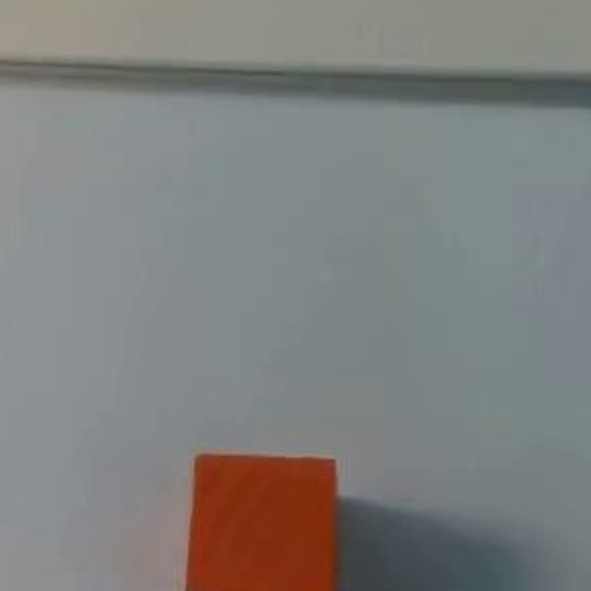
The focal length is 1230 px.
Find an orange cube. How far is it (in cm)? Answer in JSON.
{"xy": [264, 549], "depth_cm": 40.2}
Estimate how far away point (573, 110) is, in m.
0.51
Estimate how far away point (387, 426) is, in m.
0.47
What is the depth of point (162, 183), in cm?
52.3
